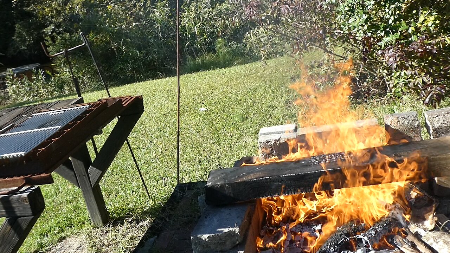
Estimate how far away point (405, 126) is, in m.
2.580
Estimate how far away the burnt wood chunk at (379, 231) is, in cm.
222.5
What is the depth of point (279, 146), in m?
2.779
